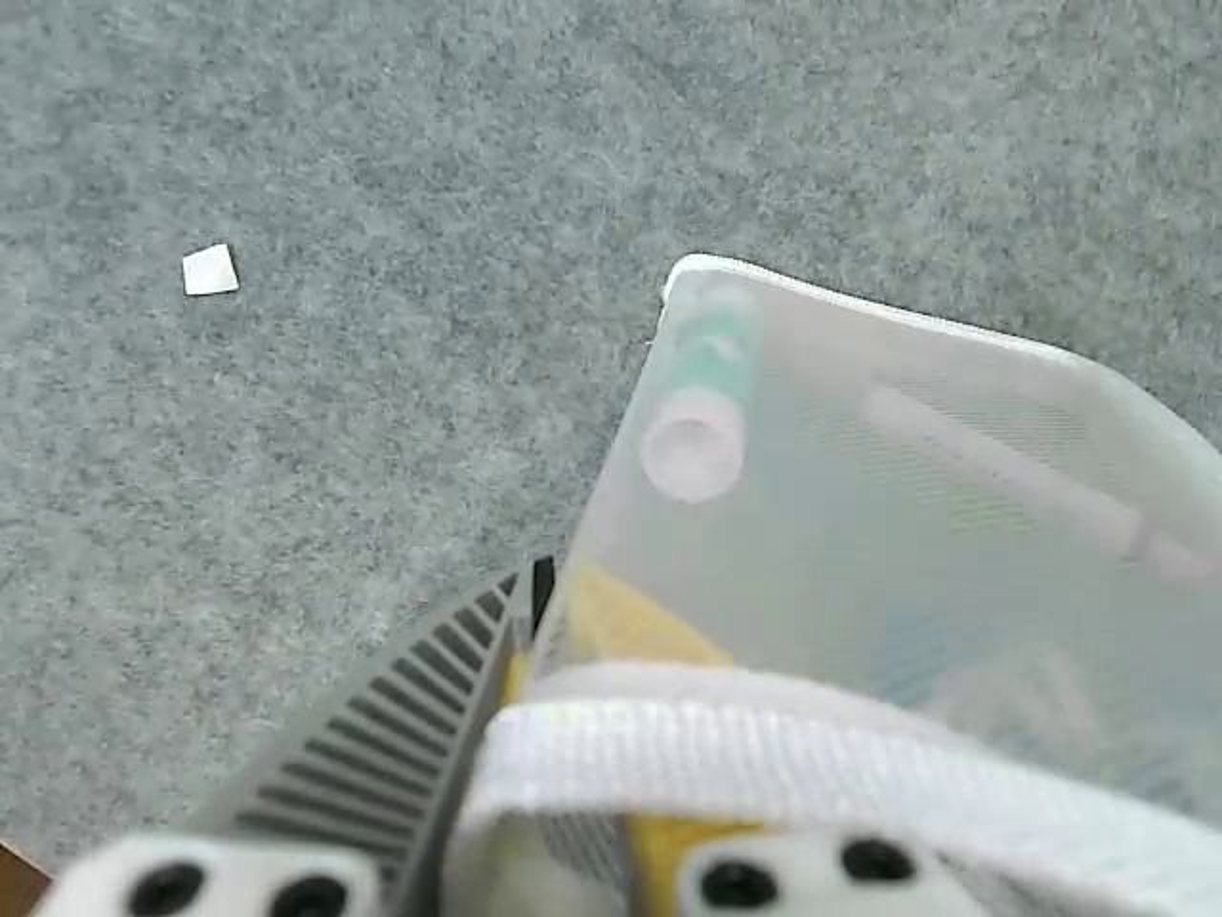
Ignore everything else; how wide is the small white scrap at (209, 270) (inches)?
0.6 inches
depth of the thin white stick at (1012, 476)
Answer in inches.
7.4 inches
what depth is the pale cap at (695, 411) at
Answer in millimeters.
178 millimeters
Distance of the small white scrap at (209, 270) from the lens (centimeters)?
23.3 centimeters
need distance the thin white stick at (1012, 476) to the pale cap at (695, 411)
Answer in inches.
2.8 inches
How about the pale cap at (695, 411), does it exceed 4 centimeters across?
nope
